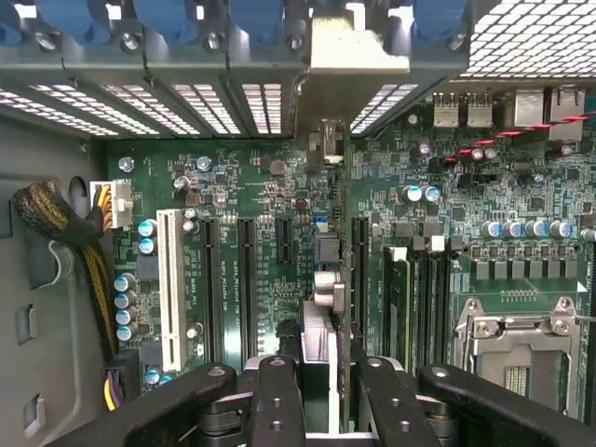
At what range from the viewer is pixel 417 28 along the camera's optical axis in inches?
3.40

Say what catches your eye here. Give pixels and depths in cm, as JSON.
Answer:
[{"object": "motherboard", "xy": [279, 270], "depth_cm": 20.5}]

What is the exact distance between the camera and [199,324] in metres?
0.204

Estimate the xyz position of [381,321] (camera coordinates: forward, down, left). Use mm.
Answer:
(209, 53, -48)

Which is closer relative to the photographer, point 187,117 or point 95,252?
point 187,117

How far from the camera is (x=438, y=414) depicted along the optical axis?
0.316ft

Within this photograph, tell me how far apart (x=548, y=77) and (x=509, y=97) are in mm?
17

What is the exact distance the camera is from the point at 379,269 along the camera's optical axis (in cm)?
20.7

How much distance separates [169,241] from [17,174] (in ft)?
0.231

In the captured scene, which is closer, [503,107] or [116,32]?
[116,32]

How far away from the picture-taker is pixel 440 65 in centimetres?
9.5

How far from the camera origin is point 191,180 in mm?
200

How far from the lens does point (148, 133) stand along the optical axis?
0.181 m

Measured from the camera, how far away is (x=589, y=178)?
209 mm

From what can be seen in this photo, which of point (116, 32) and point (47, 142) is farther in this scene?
point (47, 142)

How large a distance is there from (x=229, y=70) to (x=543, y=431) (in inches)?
4.31

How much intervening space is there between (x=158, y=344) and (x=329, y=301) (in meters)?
0.118

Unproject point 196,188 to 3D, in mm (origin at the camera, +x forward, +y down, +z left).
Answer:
(200, -22, 55)
